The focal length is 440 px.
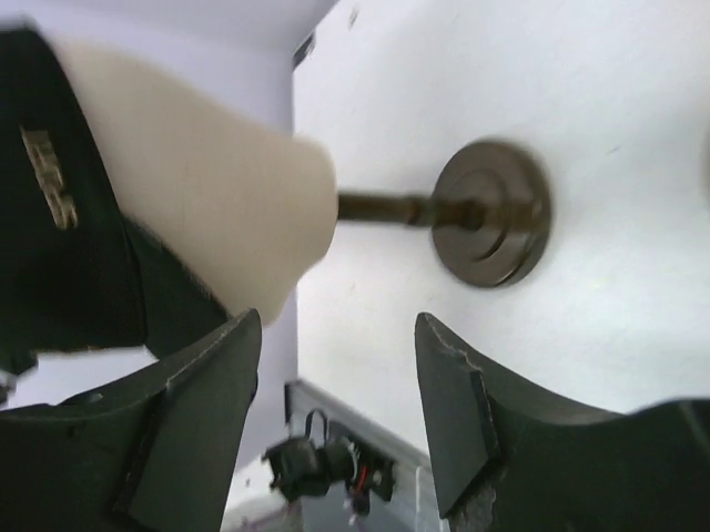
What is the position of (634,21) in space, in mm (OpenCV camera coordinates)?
(210, -190, 324)

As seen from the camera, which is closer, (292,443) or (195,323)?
(195,323)

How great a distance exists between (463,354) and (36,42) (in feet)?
0.809

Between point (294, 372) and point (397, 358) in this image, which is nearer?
point (397, 358)

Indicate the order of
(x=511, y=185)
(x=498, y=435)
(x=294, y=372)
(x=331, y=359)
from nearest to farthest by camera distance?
1. (x=498, y=435)
2. (x=511, y=185)
3. (x=331, y=359)
4. (x=294, y=372)

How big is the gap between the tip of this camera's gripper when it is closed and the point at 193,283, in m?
0.116

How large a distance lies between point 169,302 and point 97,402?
0.180 m

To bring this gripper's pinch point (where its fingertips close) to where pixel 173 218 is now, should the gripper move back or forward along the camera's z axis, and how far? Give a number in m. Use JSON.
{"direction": "forward", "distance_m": 0.093}

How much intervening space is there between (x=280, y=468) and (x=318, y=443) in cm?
23.4

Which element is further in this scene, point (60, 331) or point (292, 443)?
point (292, 443)

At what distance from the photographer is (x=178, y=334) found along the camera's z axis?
0.251 m

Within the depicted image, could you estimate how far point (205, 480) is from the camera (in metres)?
0.095

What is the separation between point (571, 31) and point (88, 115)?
1.238ft

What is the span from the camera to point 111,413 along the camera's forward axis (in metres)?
0.061

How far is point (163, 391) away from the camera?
78mm

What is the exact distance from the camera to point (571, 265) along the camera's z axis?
37.6cm

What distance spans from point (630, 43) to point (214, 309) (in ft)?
1.172

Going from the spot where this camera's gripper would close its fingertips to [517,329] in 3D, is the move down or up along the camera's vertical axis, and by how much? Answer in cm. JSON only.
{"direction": "down", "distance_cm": 4.0}

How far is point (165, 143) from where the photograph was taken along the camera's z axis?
23.8cm

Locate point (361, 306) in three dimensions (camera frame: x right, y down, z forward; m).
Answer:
(0.009, 0.055, 0.712)

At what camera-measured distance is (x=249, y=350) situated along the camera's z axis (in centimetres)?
13.4

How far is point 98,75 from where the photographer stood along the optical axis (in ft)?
0.725

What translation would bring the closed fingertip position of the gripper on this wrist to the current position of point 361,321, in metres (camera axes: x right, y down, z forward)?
(0.016, 0.064, 0.565)

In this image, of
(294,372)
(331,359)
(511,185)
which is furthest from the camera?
(294,372)

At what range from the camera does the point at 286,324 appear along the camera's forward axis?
0.988 meters

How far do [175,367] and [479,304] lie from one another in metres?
0.421

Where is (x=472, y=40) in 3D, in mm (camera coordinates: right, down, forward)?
(128, -255, 473)
